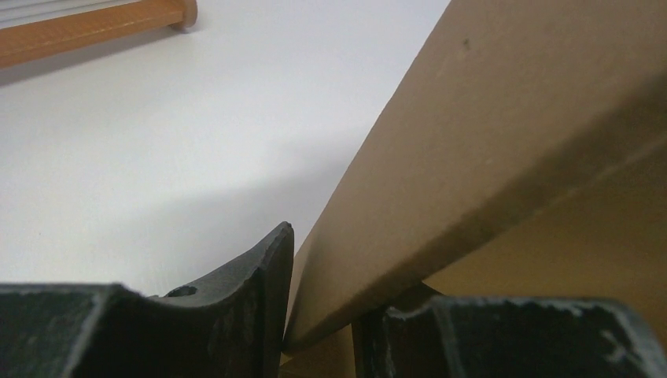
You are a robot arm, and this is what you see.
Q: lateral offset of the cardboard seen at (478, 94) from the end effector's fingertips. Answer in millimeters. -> right: 31
